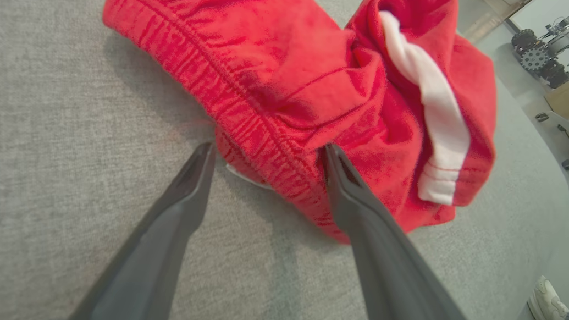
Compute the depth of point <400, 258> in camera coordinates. 70 mm
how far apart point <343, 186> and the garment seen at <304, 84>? 38 mm
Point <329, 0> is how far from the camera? 236 mm
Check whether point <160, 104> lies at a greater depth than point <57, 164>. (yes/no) yes
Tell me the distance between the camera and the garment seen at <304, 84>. 96 mm
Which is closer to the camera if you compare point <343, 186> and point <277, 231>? point <343, 186>
